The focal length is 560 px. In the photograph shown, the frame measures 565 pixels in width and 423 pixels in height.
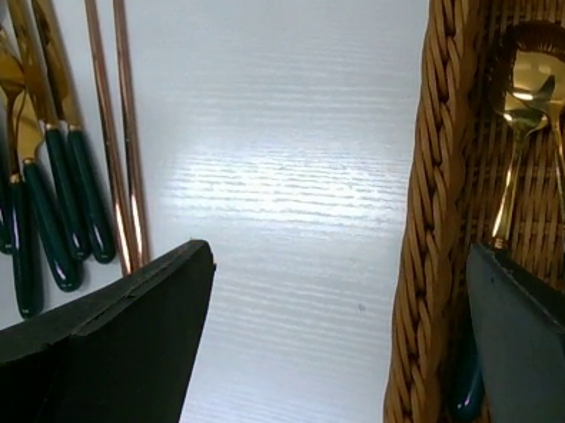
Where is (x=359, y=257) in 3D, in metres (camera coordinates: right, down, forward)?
(0.041, 0.024, 0.293)

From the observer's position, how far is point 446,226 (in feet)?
0.762

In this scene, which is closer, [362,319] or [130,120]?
[362,319]

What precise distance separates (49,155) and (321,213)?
0.173 meters

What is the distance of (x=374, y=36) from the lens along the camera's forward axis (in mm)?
290

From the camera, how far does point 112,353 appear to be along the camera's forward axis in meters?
0.097

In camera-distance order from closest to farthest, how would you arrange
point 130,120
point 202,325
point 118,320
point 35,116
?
point 118,320
point 202,325
point 130,120
point 35,116

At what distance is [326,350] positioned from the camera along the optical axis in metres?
0.300

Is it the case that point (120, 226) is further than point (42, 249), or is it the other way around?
point (42, 249)

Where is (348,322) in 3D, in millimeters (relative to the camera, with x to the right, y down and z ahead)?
(35, 58, 296)

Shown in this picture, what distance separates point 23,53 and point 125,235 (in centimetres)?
13.4

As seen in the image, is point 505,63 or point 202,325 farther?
point 505,63

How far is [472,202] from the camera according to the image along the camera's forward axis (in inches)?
10.40

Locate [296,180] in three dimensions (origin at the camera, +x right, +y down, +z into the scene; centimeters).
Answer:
(0.8, -1.7, 30.5)

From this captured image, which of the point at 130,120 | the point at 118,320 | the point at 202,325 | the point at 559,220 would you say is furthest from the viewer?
the point at 130,120

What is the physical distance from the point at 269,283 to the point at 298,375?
0.167 ft

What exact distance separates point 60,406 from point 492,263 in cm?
8.6

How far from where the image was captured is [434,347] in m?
0.235

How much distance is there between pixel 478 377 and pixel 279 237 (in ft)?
0.407

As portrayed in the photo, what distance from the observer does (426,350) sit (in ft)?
0.738

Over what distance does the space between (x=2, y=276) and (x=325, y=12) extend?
0.257 metres

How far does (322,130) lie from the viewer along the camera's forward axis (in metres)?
0.300

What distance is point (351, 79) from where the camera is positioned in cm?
29.4
